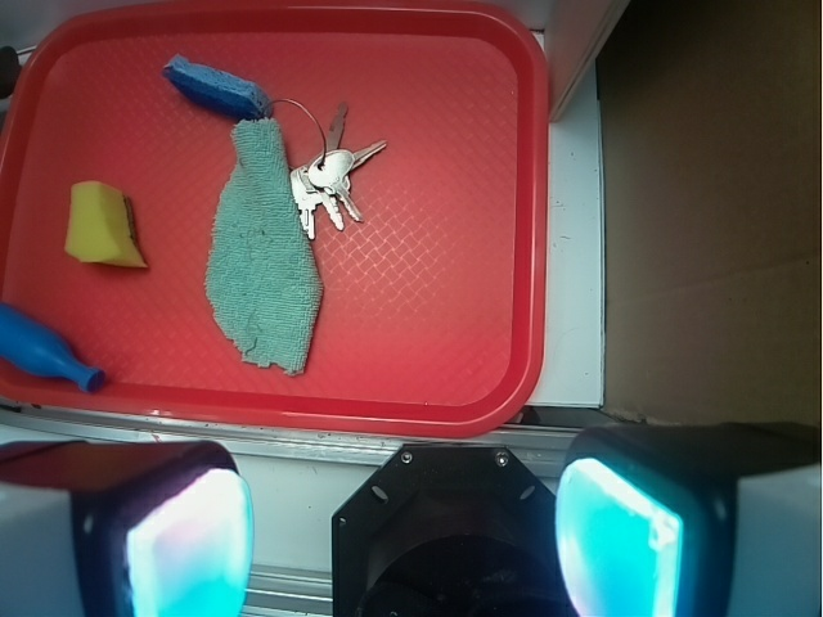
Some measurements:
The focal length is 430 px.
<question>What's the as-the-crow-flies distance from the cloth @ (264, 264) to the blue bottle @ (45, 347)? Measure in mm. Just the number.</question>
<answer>161</answer>
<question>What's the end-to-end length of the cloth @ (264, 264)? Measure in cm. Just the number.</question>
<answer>14.5</answer>
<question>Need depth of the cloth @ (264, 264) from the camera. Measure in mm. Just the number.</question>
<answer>290</answer>
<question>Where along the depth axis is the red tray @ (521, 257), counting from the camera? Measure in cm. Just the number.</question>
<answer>29.3</answer>
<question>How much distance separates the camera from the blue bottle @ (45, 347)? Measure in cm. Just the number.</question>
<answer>27.4</answer>
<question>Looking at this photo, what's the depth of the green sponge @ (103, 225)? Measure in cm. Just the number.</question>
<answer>27.2</answer>
